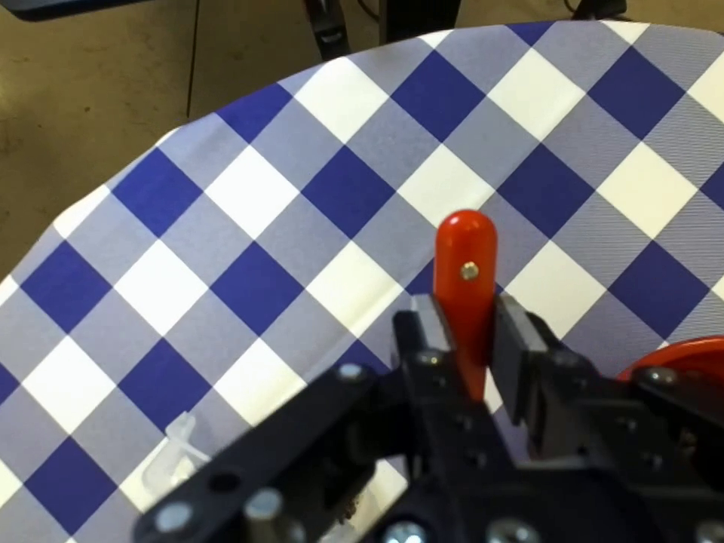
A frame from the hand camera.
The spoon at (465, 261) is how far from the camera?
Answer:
Roughly 16.1 cm.
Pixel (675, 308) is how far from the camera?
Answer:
Roughly 33.0 cm.
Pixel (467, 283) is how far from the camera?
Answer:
Roughly 16.3 cm.
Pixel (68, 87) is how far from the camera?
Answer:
Roughly 115.1 cm.
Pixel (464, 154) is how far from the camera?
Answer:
Roughly 34.0 cm.
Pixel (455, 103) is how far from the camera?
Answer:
Roughly 34.2 cm.
